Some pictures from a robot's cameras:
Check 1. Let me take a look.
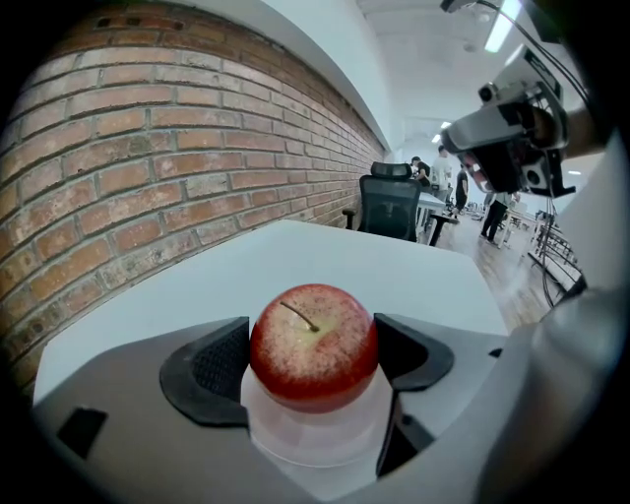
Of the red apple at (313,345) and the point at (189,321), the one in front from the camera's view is the red apple at (313,345).
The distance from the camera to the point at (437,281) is 19.8 cm.
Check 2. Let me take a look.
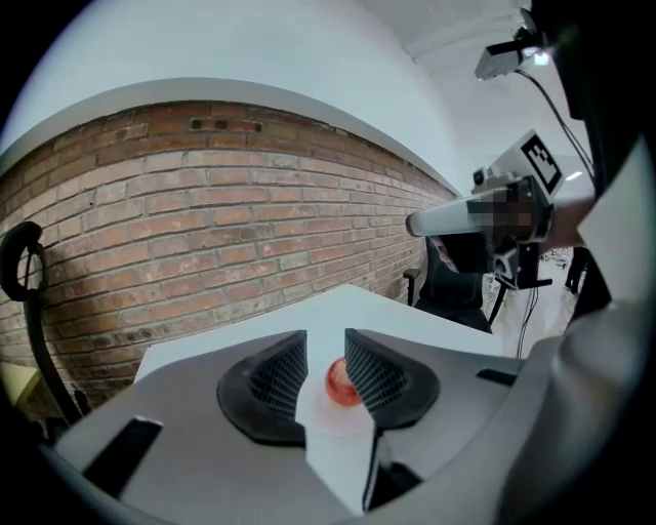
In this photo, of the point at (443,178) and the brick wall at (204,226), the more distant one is the point at (443,178).
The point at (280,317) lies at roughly 45.2 cm from the camera.
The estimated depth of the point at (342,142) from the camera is 56.3 cm.
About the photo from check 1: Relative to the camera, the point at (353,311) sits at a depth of 8.5 cm.
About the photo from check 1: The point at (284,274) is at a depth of 24.0 cm.
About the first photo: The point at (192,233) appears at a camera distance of 28.3 cm.
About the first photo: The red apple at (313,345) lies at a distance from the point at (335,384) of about 2.5 cm.
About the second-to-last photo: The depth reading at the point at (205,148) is 25.4 cm.
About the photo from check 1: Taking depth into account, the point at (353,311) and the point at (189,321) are 20.3 cm apart.
